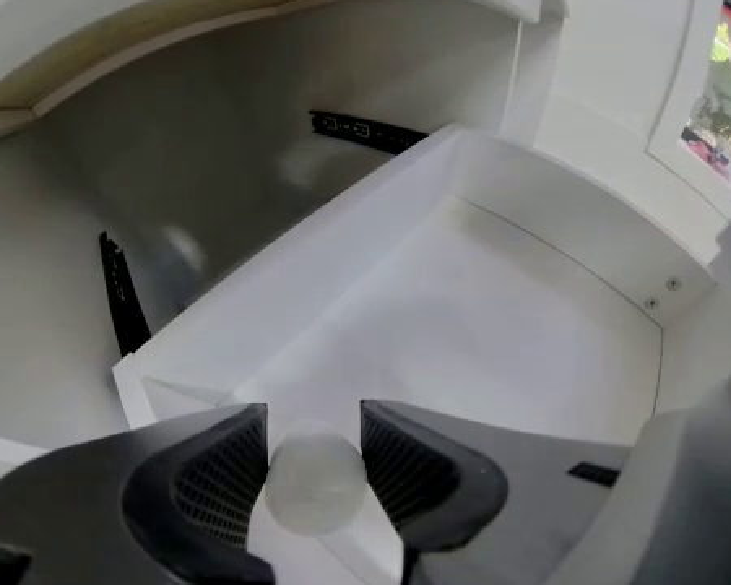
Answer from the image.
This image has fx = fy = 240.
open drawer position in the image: (x=278, y=268)
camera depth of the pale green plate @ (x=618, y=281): not in view
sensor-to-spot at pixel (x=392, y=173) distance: 5.5 in
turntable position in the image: no turntable in this image
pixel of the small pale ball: (x=315, y=488)
